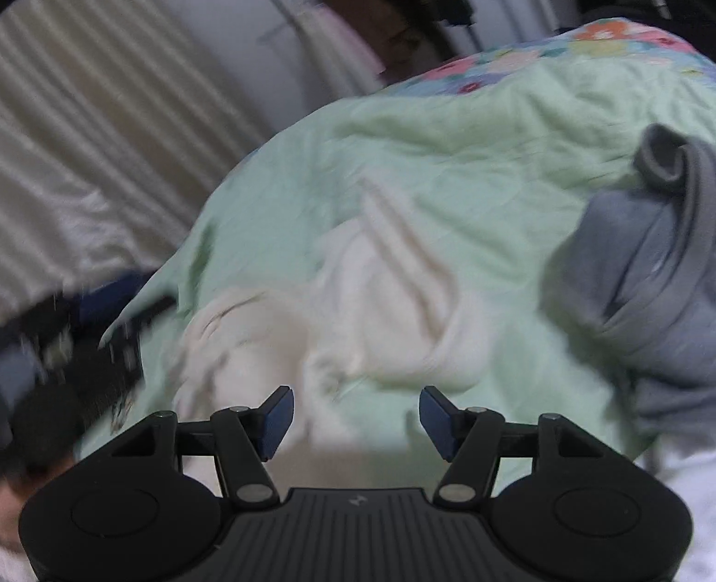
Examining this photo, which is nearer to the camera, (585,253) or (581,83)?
(585,253)

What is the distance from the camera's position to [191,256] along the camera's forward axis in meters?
0.492

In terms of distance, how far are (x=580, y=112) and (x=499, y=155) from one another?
0.104 metres

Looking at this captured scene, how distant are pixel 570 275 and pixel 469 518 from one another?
20.8 cm

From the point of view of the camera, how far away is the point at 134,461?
5.5 cm

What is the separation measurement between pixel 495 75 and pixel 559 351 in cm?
53.7

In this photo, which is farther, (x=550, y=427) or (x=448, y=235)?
(x=448, y=235)

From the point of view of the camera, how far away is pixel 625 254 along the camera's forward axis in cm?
16.8

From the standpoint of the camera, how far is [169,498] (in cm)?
4.6

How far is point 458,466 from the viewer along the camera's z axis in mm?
62

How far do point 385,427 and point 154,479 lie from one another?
170mm

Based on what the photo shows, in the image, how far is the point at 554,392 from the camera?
0.193 meters

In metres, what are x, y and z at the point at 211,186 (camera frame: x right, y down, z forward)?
(-0.597, -0.432, 1.281)

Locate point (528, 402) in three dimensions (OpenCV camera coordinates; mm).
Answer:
(112, 72, 199)

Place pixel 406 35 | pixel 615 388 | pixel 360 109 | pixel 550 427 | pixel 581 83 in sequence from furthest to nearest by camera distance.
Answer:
pixel 406 35 → pixel 360 109 → pixel 581 83 → pixel 615 388 → pixel 550 427

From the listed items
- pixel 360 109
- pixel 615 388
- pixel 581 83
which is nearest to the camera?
pixel 615 388

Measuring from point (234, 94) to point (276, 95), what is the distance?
0.200 meters

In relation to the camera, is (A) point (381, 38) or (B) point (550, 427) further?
(A) point (381, 38)

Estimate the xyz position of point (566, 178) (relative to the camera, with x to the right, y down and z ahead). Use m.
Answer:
(0.196, -0.107, 0.272)

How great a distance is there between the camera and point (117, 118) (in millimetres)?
951

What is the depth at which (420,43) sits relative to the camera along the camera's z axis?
0.819 meters

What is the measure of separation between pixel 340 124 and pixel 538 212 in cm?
28.2

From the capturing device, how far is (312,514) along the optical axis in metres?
0.048
